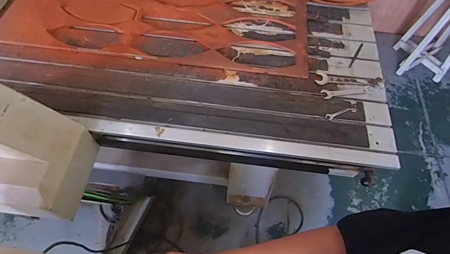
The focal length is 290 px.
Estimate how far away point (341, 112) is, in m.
0.994
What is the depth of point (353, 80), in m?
1.073
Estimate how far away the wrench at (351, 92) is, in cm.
105.2
